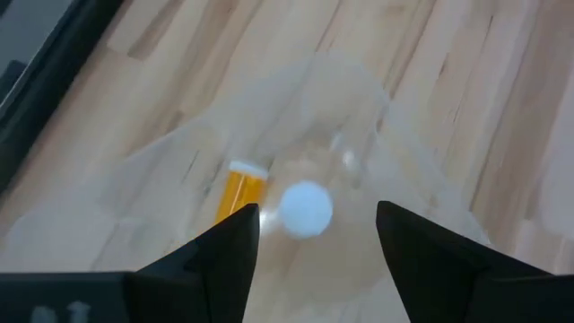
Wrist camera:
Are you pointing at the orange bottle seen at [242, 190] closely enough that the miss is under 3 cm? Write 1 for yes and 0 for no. 0
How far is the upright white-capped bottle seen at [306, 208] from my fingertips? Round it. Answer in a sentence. The gap between the jaw tips and the upright white-capped bottle seen at [306, 208] is about 3 cm.
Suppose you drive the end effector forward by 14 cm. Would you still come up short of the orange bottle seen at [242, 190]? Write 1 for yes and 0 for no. 0
